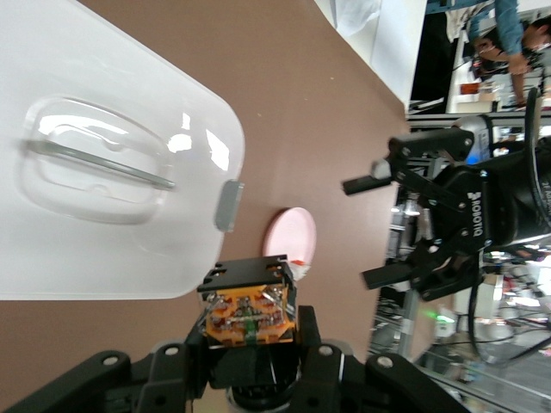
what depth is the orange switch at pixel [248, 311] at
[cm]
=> Approximately 12 cm.
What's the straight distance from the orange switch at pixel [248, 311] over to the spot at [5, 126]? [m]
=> It's about 0.23 m.
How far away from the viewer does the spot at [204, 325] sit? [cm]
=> Estimated at 14 cm.
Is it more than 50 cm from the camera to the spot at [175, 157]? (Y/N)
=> N
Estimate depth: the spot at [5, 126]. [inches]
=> Its depth is about 9 in.
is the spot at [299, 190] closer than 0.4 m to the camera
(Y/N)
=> N
